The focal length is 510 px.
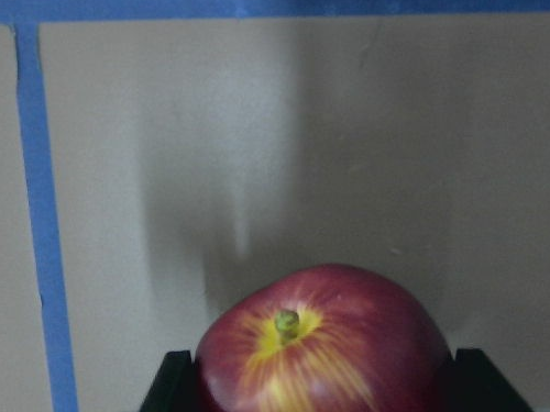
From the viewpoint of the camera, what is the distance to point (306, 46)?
158mm

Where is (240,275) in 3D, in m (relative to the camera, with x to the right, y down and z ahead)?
(-0.012, 0.024, 0.178)

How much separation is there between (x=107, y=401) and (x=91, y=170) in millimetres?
87

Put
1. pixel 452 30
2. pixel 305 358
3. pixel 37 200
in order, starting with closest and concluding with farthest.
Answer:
pixel 305 358
pixel 452 30
pixel 37 200

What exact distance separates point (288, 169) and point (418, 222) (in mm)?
47

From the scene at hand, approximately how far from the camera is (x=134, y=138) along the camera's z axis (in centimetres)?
16.9

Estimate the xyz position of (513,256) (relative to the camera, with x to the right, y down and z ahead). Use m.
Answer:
(0.080, 0.017, 0.172)

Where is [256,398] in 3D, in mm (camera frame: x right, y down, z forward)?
(-4, 47, 126)

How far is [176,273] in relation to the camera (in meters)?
0.179

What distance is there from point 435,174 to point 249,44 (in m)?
0.073

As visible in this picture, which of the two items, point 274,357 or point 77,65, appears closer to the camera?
point 274,357

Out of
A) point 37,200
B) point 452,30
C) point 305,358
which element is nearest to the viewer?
point 305,358

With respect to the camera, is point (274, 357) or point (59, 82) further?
point (59, 82)

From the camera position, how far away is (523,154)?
0.534ft

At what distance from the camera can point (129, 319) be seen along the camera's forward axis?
7.27 inches

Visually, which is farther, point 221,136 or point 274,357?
point 221,136

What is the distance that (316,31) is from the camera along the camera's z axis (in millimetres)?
157

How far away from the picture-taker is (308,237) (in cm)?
17.4

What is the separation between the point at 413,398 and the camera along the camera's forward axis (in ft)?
0.406

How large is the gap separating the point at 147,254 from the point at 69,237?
0.091 feet

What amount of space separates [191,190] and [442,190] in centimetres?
8.3

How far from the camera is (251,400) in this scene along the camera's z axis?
12.6 centimetres
